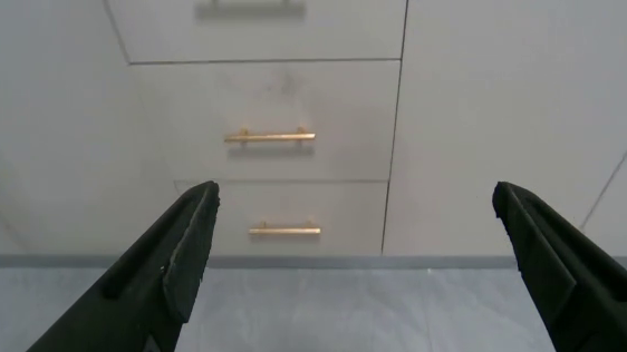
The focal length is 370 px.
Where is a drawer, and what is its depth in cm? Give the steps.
Position in the image: (183, 29)
Edges: (119, 31), (402, 31)
Size in pixels = 402 - 119 = 283 px
True size: about 39.4 cm
Depth = focal length * true size / size in pixels = 370 * 39.4 / 283 = 51.5 cm
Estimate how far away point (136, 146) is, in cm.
64.7
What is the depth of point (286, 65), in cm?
54.0
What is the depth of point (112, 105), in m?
0.590
